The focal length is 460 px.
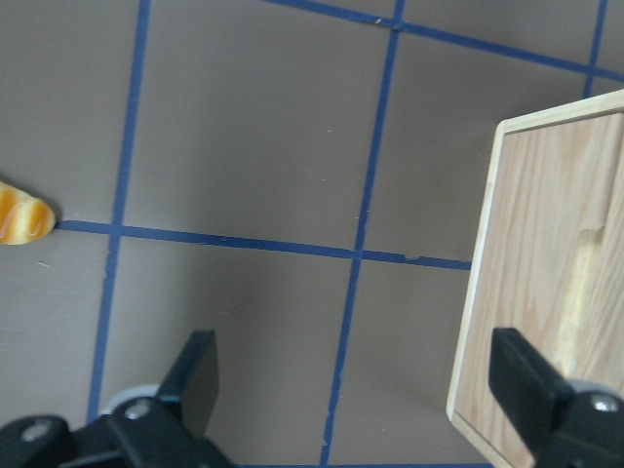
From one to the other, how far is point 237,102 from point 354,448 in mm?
380

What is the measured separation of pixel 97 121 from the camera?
16.14 inches

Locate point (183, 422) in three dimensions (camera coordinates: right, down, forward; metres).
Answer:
(-0.032, 0.045, 0.108)

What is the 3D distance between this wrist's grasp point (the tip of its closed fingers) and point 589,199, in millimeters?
287

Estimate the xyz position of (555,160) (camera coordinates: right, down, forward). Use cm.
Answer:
(20.5, -6.3, 39.8)

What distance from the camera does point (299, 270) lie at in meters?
0.462

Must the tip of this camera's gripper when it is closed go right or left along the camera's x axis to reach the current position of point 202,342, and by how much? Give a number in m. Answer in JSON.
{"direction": "left", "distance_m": 0.046}

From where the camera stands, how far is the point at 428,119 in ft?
1.556

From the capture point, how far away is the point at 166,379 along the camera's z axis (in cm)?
11.4

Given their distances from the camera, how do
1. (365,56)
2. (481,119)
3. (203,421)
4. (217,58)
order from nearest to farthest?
1. (203,421)
2. (217,58)
3. (365,56)
4. (481,119)

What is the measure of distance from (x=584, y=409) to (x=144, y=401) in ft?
0.321

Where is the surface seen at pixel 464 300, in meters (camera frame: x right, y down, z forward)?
(0.160, 0.076, 0.506)

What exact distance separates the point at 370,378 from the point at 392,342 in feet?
0.148

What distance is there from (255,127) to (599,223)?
0.304 meters

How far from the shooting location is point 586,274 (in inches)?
13.87

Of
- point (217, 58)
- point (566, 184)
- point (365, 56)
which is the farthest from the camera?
point (365, 56)

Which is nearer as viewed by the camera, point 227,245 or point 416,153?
point 227,245

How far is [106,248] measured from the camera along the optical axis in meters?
0.422

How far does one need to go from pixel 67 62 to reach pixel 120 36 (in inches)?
2.02

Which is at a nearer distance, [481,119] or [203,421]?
[203,421]

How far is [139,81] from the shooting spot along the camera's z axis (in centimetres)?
41.4

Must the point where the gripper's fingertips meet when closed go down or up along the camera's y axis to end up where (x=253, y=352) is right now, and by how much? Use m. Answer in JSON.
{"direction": "down", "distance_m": 0.083}

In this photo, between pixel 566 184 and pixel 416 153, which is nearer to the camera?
pixel 566 184

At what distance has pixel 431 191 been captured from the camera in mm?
483

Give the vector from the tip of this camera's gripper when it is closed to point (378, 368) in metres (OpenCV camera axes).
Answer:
(0.052, 0.107, 0.332)

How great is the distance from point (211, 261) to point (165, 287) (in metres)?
0.049

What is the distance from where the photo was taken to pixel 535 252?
407mm
